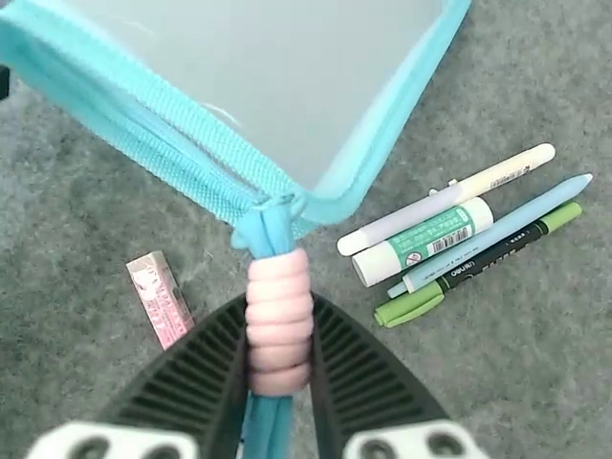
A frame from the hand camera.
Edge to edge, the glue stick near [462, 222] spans 0.019 m.
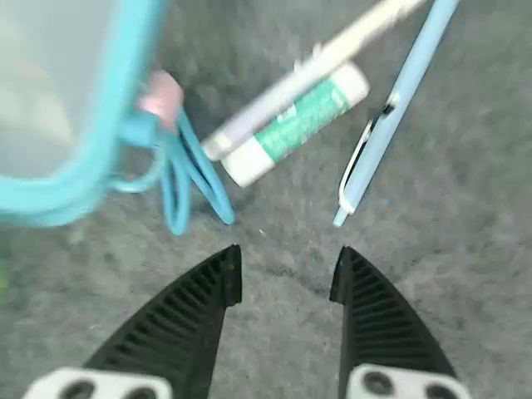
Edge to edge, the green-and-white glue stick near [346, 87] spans 0.018 m.
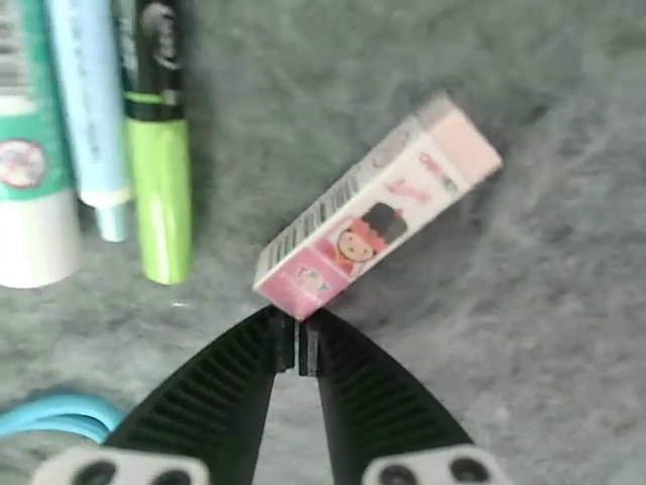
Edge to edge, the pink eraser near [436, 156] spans 0.022 m.
